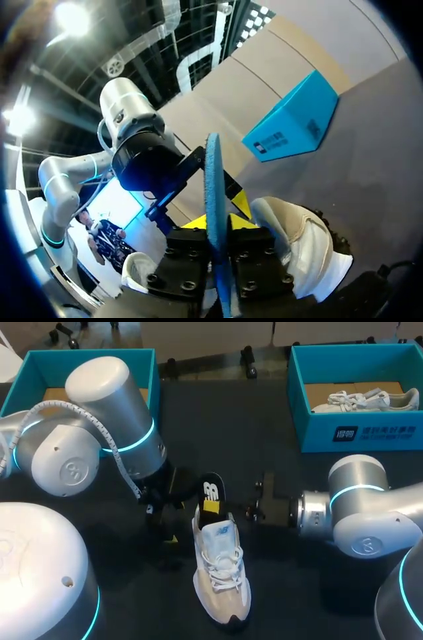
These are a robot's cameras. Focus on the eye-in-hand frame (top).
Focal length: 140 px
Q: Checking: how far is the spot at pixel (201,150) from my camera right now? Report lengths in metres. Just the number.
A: 0.17
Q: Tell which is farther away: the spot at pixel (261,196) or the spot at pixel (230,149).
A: spot at pixel (230,149)
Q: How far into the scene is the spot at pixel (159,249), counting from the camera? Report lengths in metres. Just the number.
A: 1.59
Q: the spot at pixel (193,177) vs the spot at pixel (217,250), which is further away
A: spot at pixel (193,177)
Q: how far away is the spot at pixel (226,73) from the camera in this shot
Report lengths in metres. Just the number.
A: 1.70
